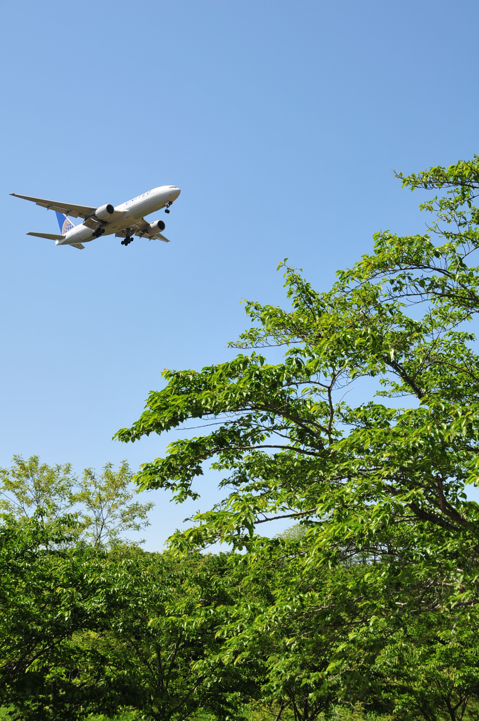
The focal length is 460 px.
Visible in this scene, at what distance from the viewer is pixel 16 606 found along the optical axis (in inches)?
394

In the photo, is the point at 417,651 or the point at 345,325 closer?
the point at 345,325

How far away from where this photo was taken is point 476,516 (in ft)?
23.7

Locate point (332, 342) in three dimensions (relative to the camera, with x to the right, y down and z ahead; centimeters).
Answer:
(161, -31, 797)

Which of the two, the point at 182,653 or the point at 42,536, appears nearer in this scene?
the point at 42,536

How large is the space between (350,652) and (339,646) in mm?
595

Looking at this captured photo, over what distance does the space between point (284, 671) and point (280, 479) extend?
3.35 metres

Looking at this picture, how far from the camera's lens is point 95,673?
11.8 meters

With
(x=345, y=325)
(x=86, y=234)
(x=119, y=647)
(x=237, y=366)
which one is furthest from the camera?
(x=86, y=234)

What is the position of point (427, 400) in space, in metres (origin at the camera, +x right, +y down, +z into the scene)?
(2.95, 0.63, 7.26)

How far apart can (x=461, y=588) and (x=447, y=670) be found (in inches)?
445

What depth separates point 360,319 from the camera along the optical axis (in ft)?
31.0

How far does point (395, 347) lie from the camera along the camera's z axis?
9.83m

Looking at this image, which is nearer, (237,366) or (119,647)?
(237,366)

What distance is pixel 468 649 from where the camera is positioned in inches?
547

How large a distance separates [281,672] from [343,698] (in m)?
1.16

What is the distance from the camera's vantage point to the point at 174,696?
1398 cm

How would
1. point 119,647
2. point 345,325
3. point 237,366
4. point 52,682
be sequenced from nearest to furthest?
1. point 237,366
2. point 345,325
3. point 52,682
4. point 119,647

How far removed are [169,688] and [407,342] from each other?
12.6 meters

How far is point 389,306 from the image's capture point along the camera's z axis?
1020 cm

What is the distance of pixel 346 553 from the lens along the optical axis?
8.68m

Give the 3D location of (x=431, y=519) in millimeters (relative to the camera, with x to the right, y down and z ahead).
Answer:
(3350, 2764, 8031)

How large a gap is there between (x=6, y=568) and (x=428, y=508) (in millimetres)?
8994
